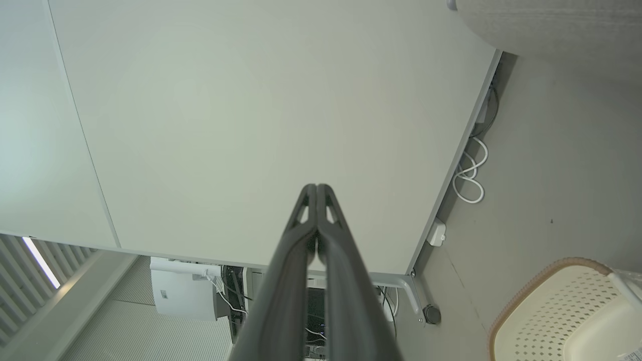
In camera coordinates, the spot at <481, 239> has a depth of 28.1 inches.
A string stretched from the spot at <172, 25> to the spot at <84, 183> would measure 25.7 inches.
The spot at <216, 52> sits 24.7 inches from the camera.
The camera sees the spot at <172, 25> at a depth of 23.4 inches.
